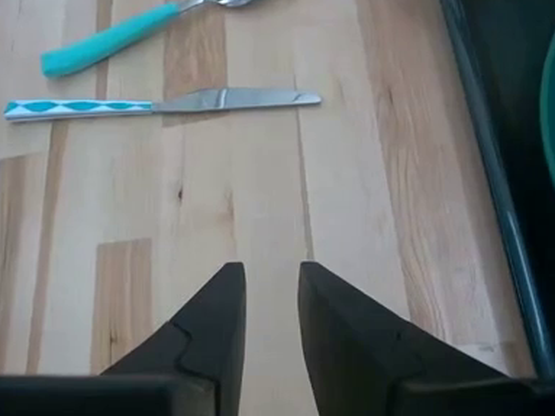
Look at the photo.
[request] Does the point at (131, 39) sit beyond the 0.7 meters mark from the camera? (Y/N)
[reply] N.
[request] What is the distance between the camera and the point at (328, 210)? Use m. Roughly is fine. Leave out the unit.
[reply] 0.27
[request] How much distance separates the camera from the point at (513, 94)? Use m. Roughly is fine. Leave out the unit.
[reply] 0.26
